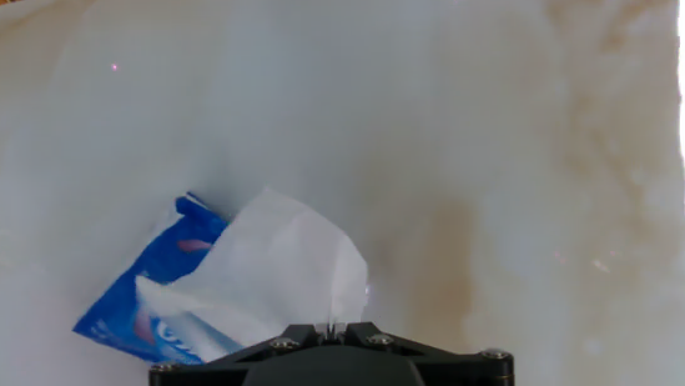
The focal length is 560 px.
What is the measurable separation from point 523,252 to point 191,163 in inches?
8.68

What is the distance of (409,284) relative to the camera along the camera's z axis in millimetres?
370

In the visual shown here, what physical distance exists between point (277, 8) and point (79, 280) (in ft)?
0.690

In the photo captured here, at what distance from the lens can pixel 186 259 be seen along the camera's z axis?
317 mm

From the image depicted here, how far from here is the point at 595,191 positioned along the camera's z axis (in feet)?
1.198

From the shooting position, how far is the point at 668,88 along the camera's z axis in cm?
35.6

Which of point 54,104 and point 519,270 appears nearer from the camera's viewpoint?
point 54,104

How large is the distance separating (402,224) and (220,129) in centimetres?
12.9

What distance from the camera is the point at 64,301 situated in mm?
359

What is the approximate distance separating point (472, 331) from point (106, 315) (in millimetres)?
228

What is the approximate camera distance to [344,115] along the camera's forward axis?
1.144 feet

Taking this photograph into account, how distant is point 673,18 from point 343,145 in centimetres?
21.7

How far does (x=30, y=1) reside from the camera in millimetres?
329

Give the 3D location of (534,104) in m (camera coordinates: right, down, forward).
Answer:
(0.120, -0.055, 0.354)

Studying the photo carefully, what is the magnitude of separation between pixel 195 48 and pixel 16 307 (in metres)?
0.200

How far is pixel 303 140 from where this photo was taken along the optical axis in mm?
350

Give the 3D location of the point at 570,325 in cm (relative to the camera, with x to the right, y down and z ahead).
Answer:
(15.2, 8.8, 38.0)

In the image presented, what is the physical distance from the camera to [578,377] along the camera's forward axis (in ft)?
1.271

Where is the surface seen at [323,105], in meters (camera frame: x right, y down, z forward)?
(-0.012, -0.054, 0.347)
